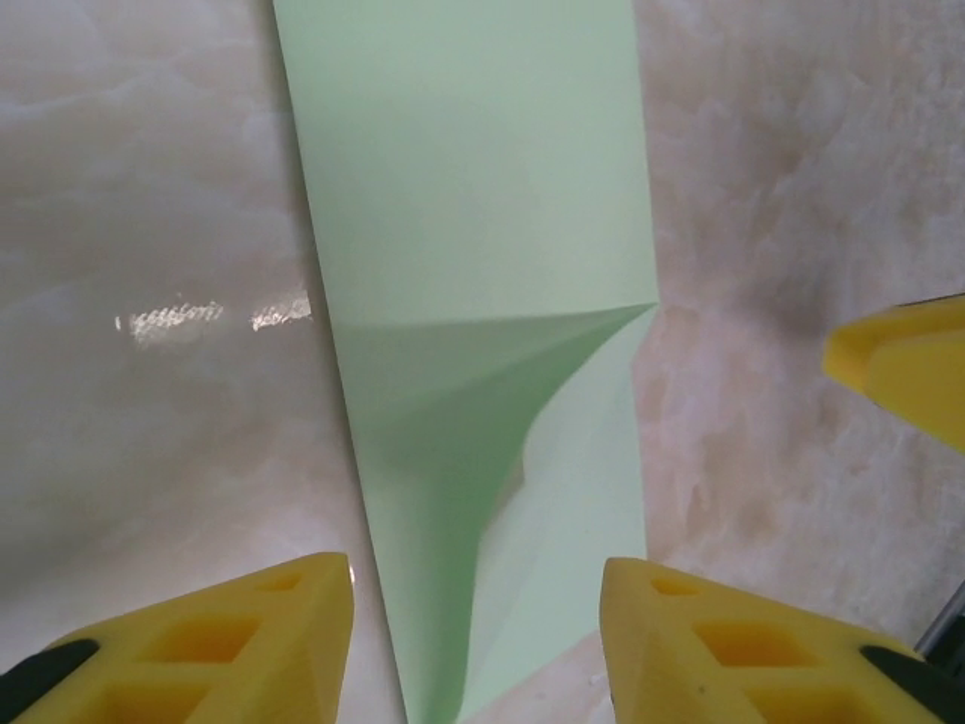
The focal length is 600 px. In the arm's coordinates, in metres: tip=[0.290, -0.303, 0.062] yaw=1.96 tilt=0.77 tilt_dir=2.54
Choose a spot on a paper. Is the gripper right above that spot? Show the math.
Paper: at (471, 131)
Going straight down, the gripper lands at: (343, 511)
Gap right in the picture ≈ 0.033 m
Gap up in the picture ≈ 0.088 m
Picture right, in the arm's axes = (cos(yaw), sin(yaw)) = (cos(1.96), sin(1.96)) = (-0.379, 0.925)
Picture up, in the arm's axes = (-sin(yaw), cos(yaw)) = (-0.925, -0.379)
Move = gap right * picture right + gap up * picture up = 0.033 * (-0.379, 0.925) + 0.088 * (-0.925, -0.379) = (-0.094, -0.003) m
New position = tip + move = (0.290, -0.303) + (-0.094, -0.003) = (0.196, -0.306) m
Length of the move = sqrt((-0.094)^2 + (-0.003)^2) = 0.094 m
Lined up (within 0.02 m)? 0.094 >= 0.02, so no
